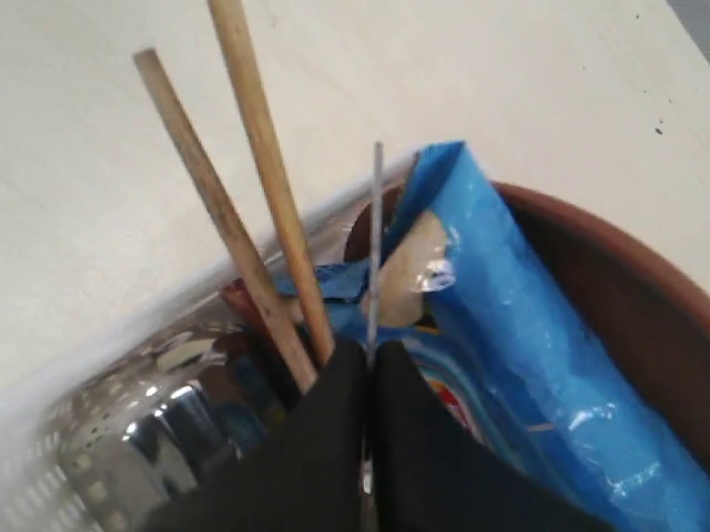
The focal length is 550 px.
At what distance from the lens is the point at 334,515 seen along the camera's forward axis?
57 mm

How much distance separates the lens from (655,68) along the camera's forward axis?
0.29m

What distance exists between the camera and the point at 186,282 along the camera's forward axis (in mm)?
209

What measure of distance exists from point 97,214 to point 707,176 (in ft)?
0.99

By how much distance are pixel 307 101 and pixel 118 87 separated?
73mm

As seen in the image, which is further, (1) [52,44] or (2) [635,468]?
(1) [52,44]

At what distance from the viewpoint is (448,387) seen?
0.454 ft

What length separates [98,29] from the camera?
0.21 m

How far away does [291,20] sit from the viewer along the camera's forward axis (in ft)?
0.76

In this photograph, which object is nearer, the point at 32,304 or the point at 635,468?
the point at 635,468

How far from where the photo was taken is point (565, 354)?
0.366ft

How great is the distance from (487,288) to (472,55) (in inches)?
7.13

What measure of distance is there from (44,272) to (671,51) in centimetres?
32.1

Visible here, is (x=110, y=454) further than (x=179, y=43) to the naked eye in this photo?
No

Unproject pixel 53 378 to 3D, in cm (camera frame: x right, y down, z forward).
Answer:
(-10.5, 4.7, 19.3)

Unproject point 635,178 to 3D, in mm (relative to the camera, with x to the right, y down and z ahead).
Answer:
(144, -33, 282)

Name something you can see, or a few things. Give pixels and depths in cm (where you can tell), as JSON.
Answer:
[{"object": "blue chip bag", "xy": [521, 334], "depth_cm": 11.0}, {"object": "steel knife", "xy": [377, 222]}, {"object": "chopsticks", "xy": [269, 183]}]

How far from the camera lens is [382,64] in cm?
24.4
